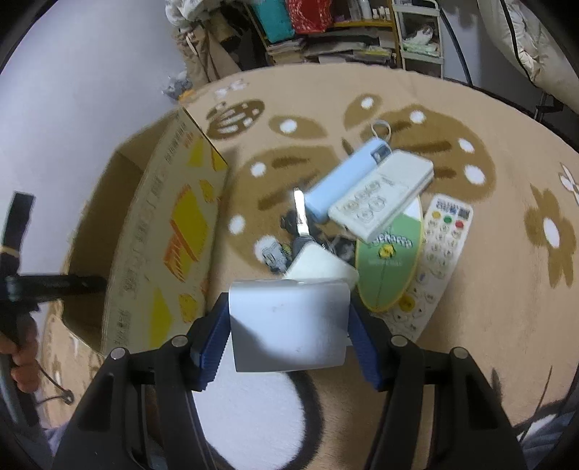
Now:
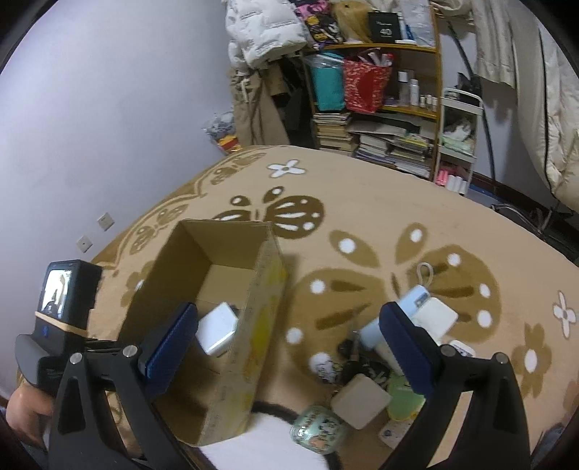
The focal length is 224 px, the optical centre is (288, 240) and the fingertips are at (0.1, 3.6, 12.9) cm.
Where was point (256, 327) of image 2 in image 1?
[177, 208]
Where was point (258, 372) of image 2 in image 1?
[200, 272]
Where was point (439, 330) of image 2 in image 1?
[413, 181]
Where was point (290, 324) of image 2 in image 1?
[232, 213]
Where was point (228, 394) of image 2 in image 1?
[140, 283]
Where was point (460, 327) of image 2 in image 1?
[444, 184]
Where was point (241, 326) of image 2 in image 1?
[147, 197]
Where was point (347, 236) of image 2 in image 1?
[288, 118]
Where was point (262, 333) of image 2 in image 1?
[192, 220]
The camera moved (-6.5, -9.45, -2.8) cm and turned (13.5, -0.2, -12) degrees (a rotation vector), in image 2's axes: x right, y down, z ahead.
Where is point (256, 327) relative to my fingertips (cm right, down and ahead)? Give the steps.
Match in image 1: (177, 208)
Lens distortion: too large to triangulate
Estimated depth ≈ 21.3 cm
Right of the camera ≈ -3.2 cm
Down from the camera ≈ 8.9 cm
From the fingertips = (right, down, depth) - fingertips = (-3.2, 8.9, 21.3) - (0.1, 3.6, 12.9) = (-3.3, 5.3, 8.4) cm
Between the fingers? no
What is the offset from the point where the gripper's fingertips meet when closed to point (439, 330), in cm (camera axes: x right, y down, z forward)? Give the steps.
Match in image 1: (413, 181)
Lens distortion: too large to triangulate
Estimated depth ≈ 20.3 cm
Right of the camera ≈ 17.9 cm
Down from the camera ≈ 10.7 cm
From the fingertips = (right, down, depth) - fingertips = (17.9, 10.7, 20.3) - (0.1, 3.6, 12.9) = (17.8, 7.1, 7.4) cm
Between the fingers? no
